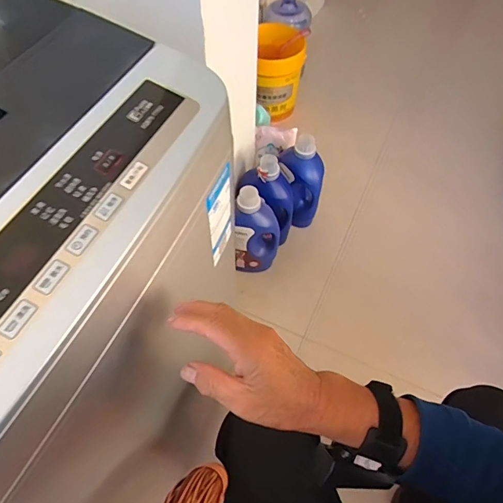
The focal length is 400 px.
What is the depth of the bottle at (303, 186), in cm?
123.7
